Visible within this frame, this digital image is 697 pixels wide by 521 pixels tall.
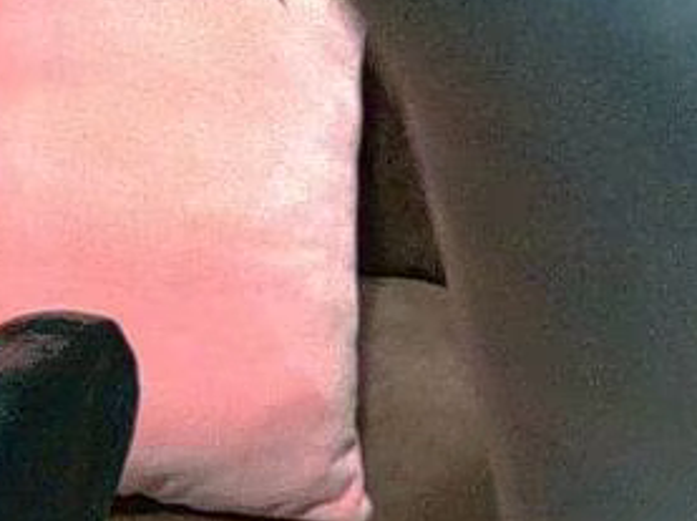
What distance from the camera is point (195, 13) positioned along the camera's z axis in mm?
547

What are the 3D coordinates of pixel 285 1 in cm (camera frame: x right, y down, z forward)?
(-3.4, -14.0, 56.0)

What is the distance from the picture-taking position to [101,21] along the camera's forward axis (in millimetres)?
543

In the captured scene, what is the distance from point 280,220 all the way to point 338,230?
0.130 feet

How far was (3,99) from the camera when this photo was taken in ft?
1.765

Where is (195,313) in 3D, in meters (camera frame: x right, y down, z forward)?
(-0.076, 0.027, 0.516)

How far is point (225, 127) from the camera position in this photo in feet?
1.770

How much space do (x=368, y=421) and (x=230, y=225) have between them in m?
0.164

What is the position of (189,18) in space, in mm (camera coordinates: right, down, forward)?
(-83, -127, 546)

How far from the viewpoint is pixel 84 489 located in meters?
0.090

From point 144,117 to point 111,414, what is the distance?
45.2 cm

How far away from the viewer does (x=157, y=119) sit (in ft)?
1.748

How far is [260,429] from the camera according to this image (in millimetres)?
518

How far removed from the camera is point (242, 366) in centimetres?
51.8

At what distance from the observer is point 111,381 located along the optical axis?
0.096 m
